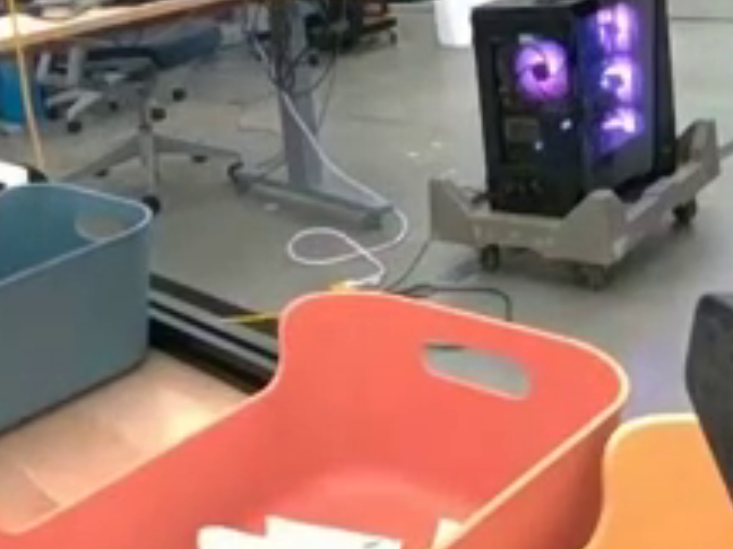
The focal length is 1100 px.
[INFO] range to the spot at [419, 208]: 300 centimetres
[INFO] depth reading for the spot at [585, 174]: 242 centimetres
[INFO] camera range to the spot at [225, 8]: 270 centimetres
[INFO] the spot at [22, 198] distance to camera: 63 centimetres
[INFO] the spot at [66, 110] distance from viewpoint: 391 centimetres
